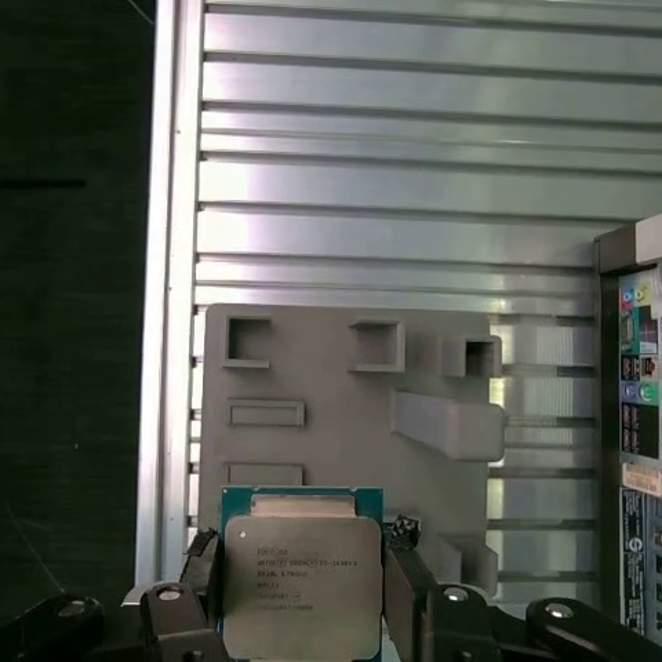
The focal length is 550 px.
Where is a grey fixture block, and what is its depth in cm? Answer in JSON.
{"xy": [466, 430], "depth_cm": 27.5}
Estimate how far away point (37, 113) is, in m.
1.272
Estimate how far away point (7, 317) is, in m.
1.243
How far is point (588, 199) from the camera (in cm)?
43.3
